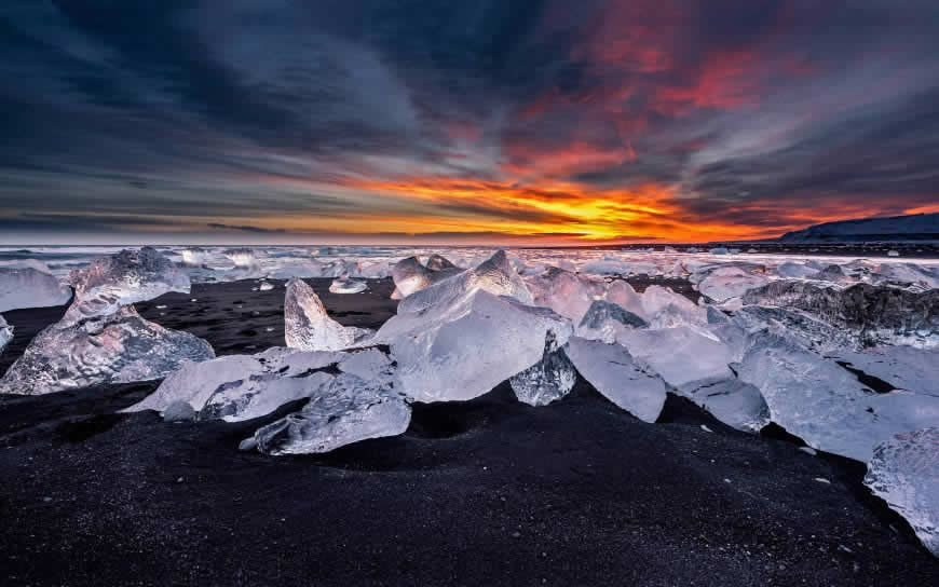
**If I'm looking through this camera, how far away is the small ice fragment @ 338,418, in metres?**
Around 1.78 metres.

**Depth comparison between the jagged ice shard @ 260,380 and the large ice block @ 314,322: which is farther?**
Farther: the large ice block

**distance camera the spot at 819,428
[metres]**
Close to 1.82 metres.

